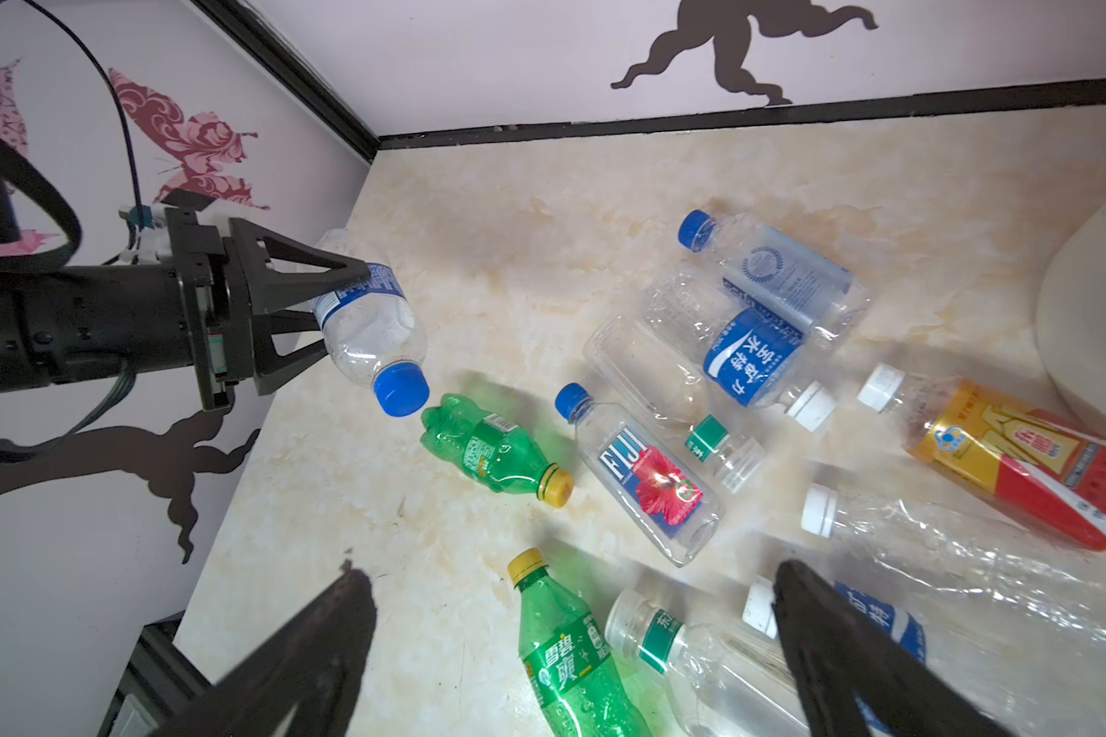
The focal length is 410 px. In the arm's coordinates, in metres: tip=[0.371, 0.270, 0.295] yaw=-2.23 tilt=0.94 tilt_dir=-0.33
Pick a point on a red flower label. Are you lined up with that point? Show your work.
Red flower label: at (670, 495)
Going straight down, the gripper lands at: (699, 552)
Gap right in the picture ≈ -0.016 m
Gap up in the picture ≈ 0.037 m
Picture right, in the arm's axes = (cos(yaw), sin(yaw)) = (cos(-2.23), sin(-2.23)) = (-0.612, -0.790)
Picture up, in the arm's axes = (-sin(yaw), cos(yaw)) = (0.790, -0.612)
Move = gap right · picture right + gap up · picture up = -0.016 · (-0.612, -0.790) + 0.037 · (0.790, -0.612) = (0.039, -0.010) m
Target = tip + move = (0.371, 0.270) + (0.039, -0.010) = (0.410, 0.260) m
Distance to move = √(0.039² + (-0.010)²) = 0.040 m
Lined up (within 0.02 m)? 0.040 ≥ 0.02, so no
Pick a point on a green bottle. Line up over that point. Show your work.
Green bottle: at (587, 707)
Going straight down, the gripper lands at: (699, 552)
Gap right in the picture ≈ -0.083 m
Gap up in the picture ≈ -0.090 m
Picture right, in the arm's axes = (cos(yaw), sin(yaw)) = (cos(-2.23), sin(-2.23)) = (-0.612, -0.790)
Picture up, in the arm's axes = (-sin(yaw), cos(yaw)) = (0.790, -0.612)
Move = gap right · picture right + gap up · picture up = -0.083 · (-0.612, -0.790) + (-0.090) · (0.790, -0.612) = (-0.020, 0.121) m
Target = tip + move = (0.371, 0.270) + (-0.020, 0.121) = (0.351, 0.391) m
Distance to move = √((-0.020)² + 0.121²) = 0.123 m
Already lined up (within 0.02 m)? 0.123 ≥ 0.02, so no
